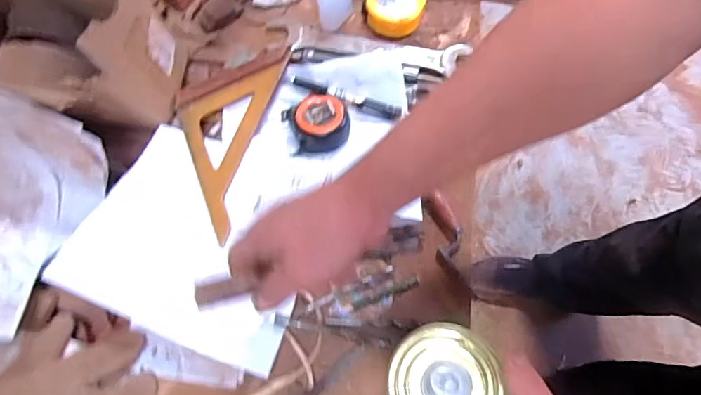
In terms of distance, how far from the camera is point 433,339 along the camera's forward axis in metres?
0.374

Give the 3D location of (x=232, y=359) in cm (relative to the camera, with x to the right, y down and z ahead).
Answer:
(-10.6, 14.7, 44.9)

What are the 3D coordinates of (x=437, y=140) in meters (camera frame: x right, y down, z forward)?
(0.054, -0.035, 0.310)

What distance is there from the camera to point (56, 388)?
1.460 ft

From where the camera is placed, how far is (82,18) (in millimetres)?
524

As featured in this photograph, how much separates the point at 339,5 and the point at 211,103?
7.39 inches

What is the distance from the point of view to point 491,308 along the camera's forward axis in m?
1.149

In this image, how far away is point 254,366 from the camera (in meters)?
0.450

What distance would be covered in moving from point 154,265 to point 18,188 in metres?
0.178

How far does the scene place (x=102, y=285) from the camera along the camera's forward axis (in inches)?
17.09

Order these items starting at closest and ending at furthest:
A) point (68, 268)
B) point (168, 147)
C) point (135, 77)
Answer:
point (68, 268) → point (135, 77) → point (168, 147)

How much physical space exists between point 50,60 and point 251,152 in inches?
8.35

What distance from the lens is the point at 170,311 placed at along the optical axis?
452 millimetres

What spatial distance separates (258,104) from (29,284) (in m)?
0.281

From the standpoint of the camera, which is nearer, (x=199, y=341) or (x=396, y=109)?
(x=199, y=341)

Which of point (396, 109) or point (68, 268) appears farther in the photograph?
point (396, 109)

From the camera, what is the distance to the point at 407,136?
12.32 inches

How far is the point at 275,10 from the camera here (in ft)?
2.021

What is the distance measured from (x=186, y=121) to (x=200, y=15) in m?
0.146

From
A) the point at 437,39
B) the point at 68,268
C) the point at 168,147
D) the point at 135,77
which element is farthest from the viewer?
the point at 437,39

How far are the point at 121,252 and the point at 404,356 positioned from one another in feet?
0.896

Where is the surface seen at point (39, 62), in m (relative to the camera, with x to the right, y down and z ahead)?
(-0.304, -0.132, 0.485)
